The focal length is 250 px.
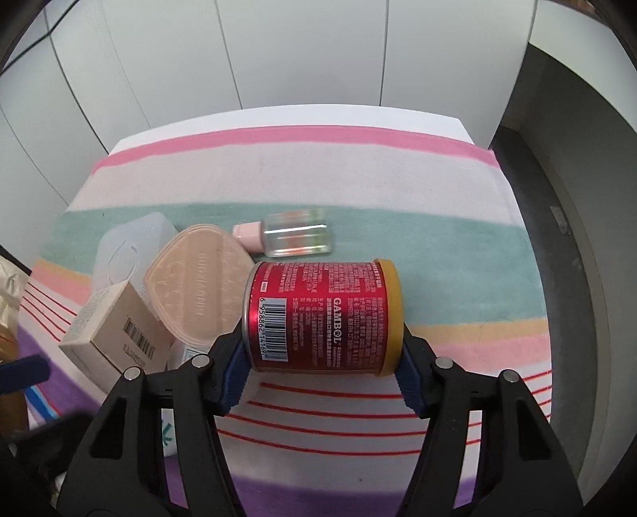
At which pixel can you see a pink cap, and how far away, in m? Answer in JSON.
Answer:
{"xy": [249, 236], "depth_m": 0.142}

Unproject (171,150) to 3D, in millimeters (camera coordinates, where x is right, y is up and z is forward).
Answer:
(-181, 124, 243)

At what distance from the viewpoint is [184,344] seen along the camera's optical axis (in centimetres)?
13.3

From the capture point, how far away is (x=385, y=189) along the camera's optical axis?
0.621 ft

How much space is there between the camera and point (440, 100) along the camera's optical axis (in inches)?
23.84

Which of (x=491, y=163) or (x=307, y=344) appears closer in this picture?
(x=307, y=344)

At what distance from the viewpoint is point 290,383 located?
124 mm

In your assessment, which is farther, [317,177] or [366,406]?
[317,177]

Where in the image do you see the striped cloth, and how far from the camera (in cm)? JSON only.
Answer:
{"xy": [358, 179], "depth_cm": 19.6}

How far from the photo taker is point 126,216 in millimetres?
195

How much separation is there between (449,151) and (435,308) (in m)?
0.171

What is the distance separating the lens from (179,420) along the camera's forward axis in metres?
0.045

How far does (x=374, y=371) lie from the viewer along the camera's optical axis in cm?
8.6

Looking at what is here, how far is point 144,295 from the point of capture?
129 millimetres

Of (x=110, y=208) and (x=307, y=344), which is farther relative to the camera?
(x=110, y=208)

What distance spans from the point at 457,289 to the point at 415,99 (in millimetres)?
728

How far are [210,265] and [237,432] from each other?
101 mm

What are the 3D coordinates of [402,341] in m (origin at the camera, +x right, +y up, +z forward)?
(0.031, -0.034, 0.084)

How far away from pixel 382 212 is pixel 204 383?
6.26 inches

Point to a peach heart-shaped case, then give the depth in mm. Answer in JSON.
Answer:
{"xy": [195, 286], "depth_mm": 120}

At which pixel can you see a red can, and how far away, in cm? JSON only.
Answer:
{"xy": [323, 314], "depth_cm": 8.3}
